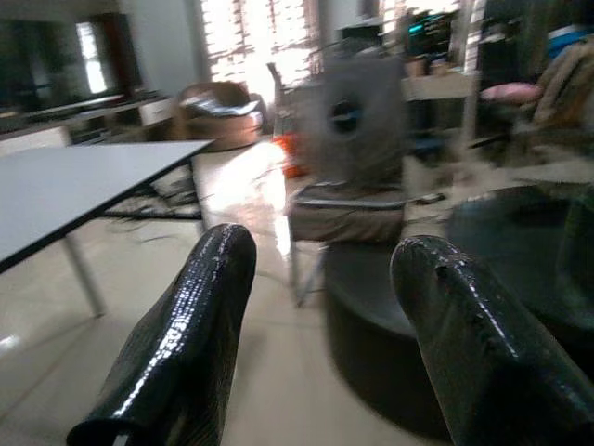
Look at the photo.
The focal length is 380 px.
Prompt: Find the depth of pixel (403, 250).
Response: Around 10.1 centimetres

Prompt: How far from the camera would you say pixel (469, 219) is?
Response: Around 103.6 centimetres

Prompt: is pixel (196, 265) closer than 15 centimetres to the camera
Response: Yep

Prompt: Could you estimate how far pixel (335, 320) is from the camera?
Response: Around 96.9 centimetres

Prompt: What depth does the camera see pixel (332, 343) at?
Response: Around 102.4 centimetres

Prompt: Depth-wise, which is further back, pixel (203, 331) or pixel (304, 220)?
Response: Pixel (304, 220)

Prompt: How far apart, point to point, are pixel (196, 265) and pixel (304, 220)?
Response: Around 112.9 centimetres

